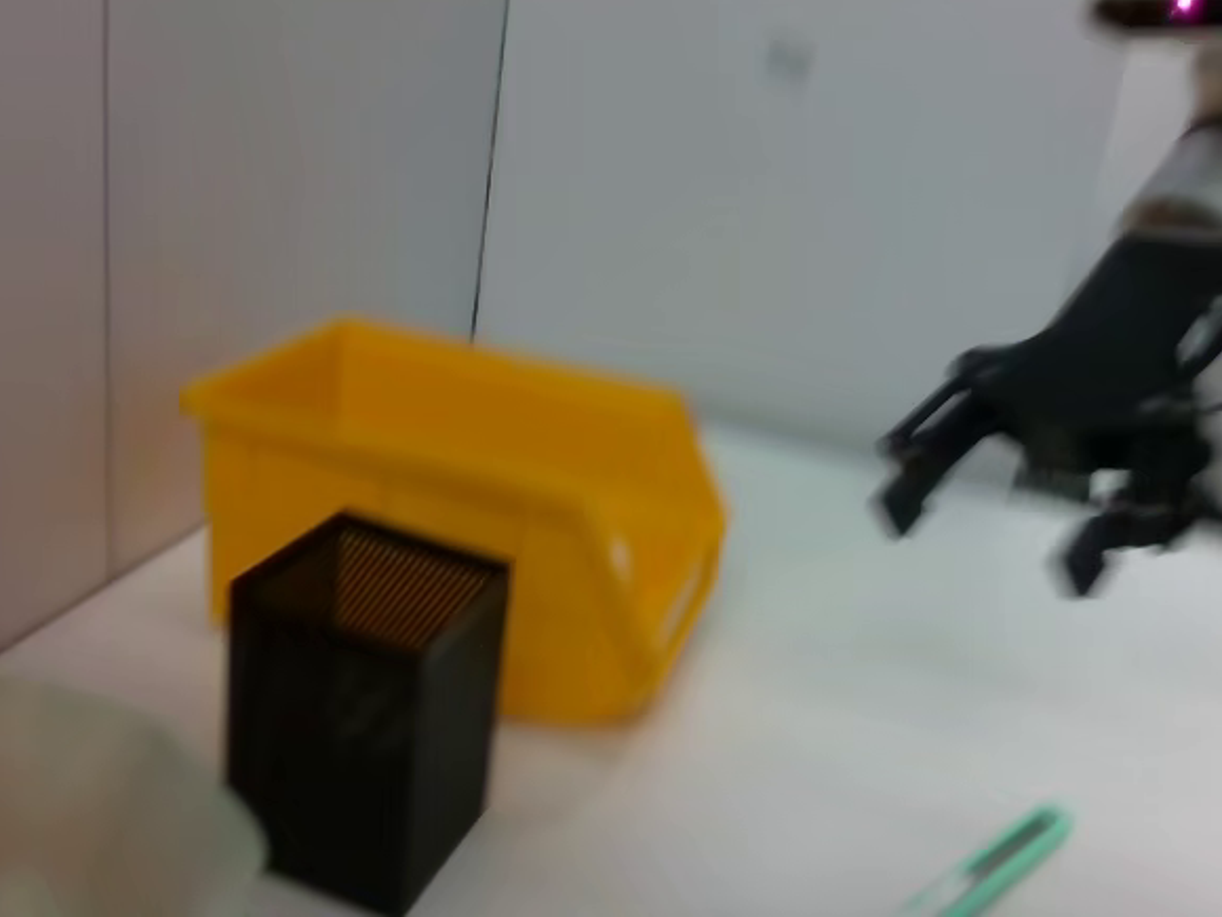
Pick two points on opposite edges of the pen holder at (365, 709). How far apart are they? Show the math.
Actual size ≈ 9.5 cm
Edge pixels: (227, 697), (491, 731)
Size in the image = √((491 − 227)² + (731 − 697)²) = 266 px
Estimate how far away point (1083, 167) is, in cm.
81.5
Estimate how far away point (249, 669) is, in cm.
42.0
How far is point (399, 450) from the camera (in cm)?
50.9
